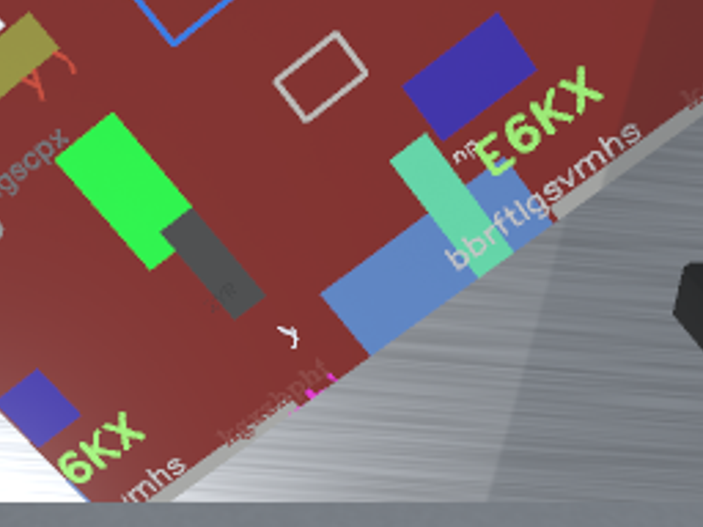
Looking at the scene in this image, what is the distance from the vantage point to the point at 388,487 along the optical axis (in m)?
0.238

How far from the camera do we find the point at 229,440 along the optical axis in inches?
8.38

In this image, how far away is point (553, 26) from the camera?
0.199 m

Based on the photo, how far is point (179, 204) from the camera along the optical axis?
0.194 m

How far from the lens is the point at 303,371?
21.1 cm

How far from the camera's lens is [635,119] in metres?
0.209

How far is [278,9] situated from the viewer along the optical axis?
18.7 centimetres

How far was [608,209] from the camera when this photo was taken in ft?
0.744
